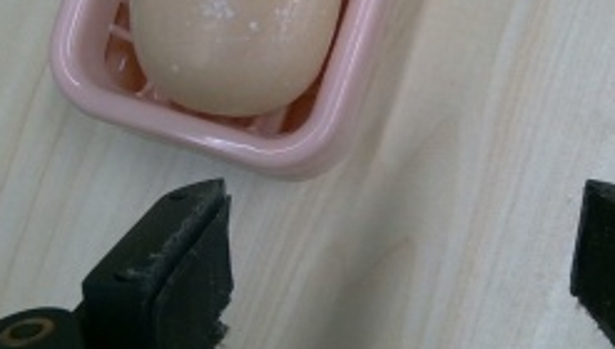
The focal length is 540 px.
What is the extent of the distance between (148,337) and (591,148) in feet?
0.492

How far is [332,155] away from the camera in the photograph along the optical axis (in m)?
0.158

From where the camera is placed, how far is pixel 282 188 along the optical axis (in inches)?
7.00

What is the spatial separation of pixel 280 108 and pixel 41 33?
0.097 metres

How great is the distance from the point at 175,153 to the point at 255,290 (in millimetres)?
52

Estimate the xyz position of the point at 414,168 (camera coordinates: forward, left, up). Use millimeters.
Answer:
(173, -35, 2)

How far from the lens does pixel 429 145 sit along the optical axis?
0.172m

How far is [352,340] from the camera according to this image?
172 mm

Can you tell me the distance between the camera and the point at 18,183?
0.622 feet

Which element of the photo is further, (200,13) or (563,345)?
(563,345)

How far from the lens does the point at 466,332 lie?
168 millimetres

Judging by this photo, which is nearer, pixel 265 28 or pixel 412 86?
pixel 265 28

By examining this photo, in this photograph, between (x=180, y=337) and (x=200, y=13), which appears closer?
(x=180, y=337)

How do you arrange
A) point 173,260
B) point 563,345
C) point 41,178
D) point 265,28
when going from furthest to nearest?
1. point 41,178
2. point 563,345
3. point 265,28
4. point 173,260

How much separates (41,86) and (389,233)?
0.127 meters

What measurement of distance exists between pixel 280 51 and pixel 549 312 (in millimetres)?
115

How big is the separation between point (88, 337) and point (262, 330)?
0.364 ft

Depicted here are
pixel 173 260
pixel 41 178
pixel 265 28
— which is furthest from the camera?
pixel 41 178

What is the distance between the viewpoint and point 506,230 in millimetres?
168

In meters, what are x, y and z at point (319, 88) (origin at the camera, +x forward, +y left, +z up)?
(0.150, -0.004, 0.024)

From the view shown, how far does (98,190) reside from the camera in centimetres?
18.6

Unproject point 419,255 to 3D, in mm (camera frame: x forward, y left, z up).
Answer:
(171, -36, -26)

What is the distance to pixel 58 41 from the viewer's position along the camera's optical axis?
156 mm
